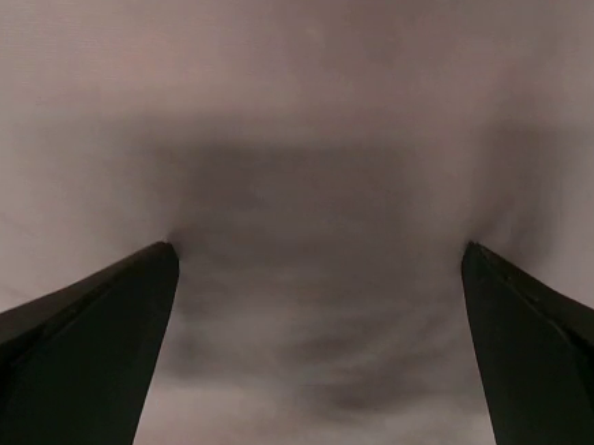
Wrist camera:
### Would you say pixel (557, 251) or pixel (78, 356) is farther from the camera?
pixel (557, 251)

### From where this photo was taken, how far away is pixel (179, 12)? Use centimeters. Number only.
12.1

### What's nearer the camera in this picture, pixel (49, 381) or pixel (313, 21)?
pixel (49, 381)

### Find the real distance, not the image one, between pixel (275, 264) and pixel (179, 370). Use centimeters. Number only.
5.2

### How far from pixel (557, 251) is pixel (179, 12)? Use centimeters. Number only.
11.5

### What depth does the camera see pixel (275, 264) at? Use centimeters. Number only.
15.2

### What depth would a depth sensor at the camera report for pixel (179, 370)? Use centimeters. Number only.
17.4

### how far away is pixel (49, 381) from pixel (78, 356)
Use centimeters. Number only.
0.9

